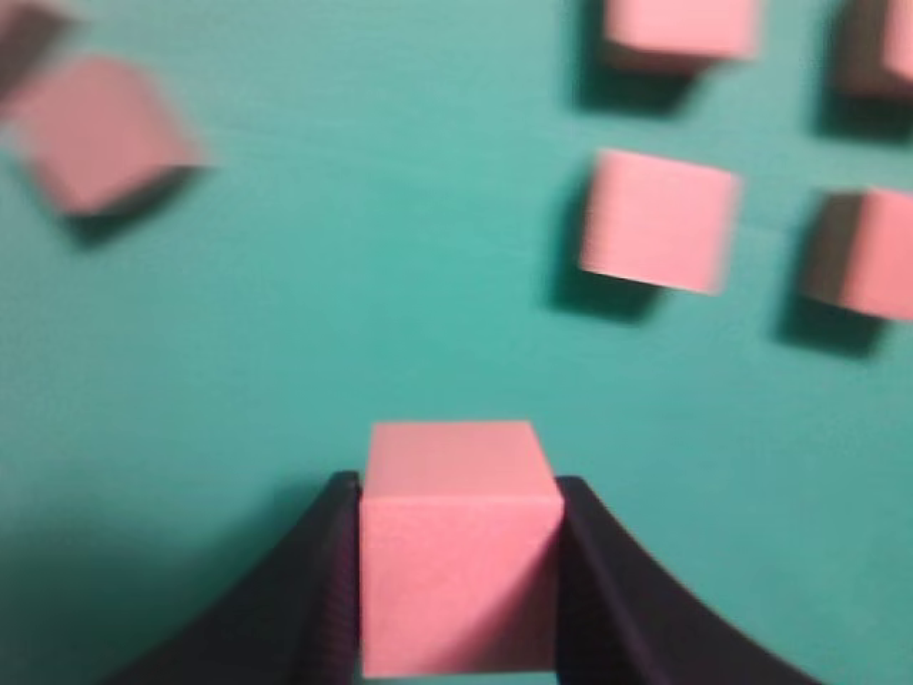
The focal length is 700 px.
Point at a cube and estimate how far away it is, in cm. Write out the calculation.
Location: (457, 550)
Opposite edges: (360, 549), (555, 549)
Span in pixels = 555 - 360 = 195 px
Physical span ≈ 2.9 cm
Distance from the camera = focal length · physical span / span in pixels = 700 · 2.9 / 195 = 10.4 cm
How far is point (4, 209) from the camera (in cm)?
20.3
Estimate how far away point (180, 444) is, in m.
0.216
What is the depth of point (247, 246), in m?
0.203
